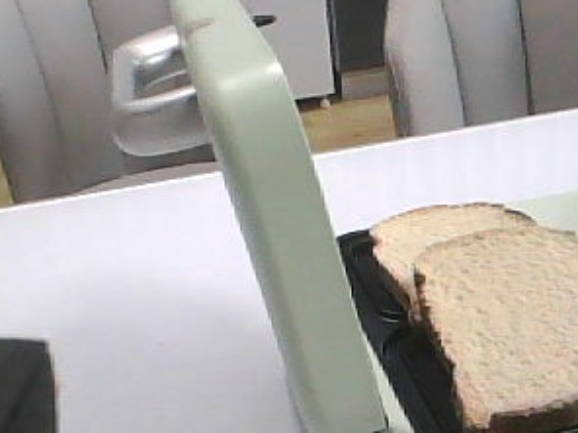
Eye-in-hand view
In camera coordinates, the point at (x=8, y=324) has a depth of 27 inches.
Ranking the point at (x=522, y=227) and the point at (x=2, y=235) by depth, the farther comes out as the point at (x=2, y=235).
By my estimate, the point at (x=561, y=123) is 37 inches from the camera.
The image puts the point at (x=553, y=178) at a depth of 32 inches.
In terms of distance to the camera, between the point at (x=250, y=309) and the point at (x=88, y=41) the larger belongs to the point at (x=88, y=41).
The straight-line distance between the point at (x=553, y=178) and the point at (x=2, y=235) is 19 inches.
Taking depth into account, the point at (x=250, y=309) and the point at (x=522, y=227) are 9 inches apart.
